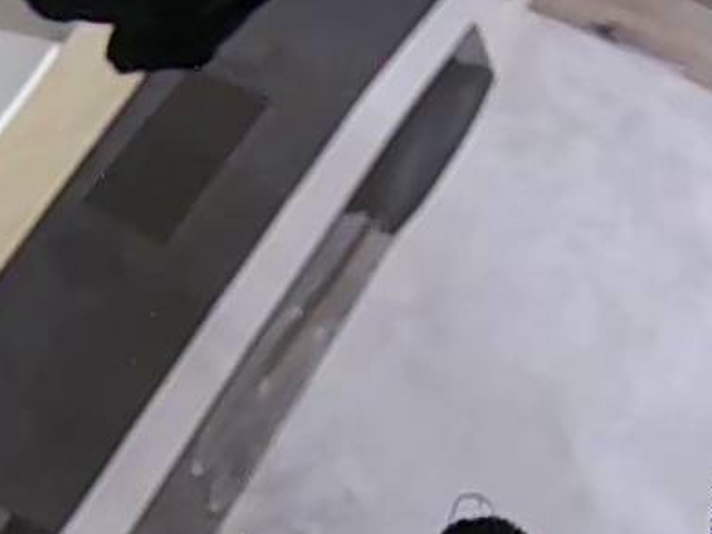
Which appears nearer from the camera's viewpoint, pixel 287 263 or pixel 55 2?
pixel 55 2

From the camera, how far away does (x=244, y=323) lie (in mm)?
511

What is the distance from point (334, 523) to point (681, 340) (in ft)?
0.753

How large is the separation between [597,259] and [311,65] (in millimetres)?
205

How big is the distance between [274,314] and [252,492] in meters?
0.101

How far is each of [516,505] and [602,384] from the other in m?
0.092

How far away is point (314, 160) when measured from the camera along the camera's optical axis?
1.922 feet

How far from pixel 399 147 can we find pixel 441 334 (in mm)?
128

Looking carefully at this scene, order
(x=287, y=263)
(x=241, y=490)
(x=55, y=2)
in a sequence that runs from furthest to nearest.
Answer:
(x=287, y=263), (x=241, y=490), (x=55, y=2)

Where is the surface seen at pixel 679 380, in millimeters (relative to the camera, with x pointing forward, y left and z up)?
(547, -172, -63)

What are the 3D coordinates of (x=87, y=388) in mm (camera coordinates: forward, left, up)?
(471, 129, -58)

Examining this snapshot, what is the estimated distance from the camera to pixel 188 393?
0.481 m

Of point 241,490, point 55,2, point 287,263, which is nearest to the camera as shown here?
point 55,2

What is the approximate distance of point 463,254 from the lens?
1.869 ft

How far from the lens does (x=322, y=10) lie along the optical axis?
0.660m

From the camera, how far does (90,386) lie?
1.550 feet

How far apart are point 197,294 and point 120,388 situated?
6.7 cm

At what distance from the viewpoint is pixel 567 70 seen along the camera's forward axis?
67.7cm

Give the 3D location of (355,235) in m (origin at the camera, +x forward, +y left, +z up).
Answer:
(0.560, 0.002, 0.015)

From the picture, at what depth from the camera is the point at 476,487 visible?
482 mm

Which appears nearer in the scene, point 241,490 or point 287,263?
point 241,490

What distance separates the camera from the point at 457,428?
50.1 cm
